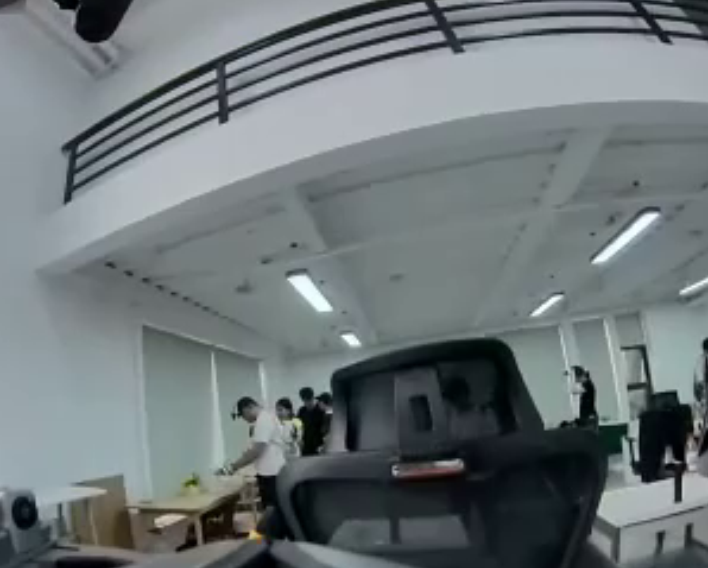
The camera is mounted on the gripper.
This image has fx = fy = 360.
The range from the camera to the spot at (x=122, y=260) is 2.66 m.
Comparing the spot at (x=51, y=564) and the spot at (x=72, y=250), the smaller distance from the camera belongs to the spot at (x=51, y=564).
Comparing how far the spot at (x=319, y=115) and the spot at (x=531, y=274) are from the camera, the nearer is the spot at (x=319, y=115).
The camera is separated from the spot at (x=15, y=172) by 1.94 m.
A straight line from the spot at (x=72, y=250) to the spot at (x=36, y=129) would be 1.23 m long.
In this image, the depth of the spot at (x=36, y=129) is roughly 2.19 m.
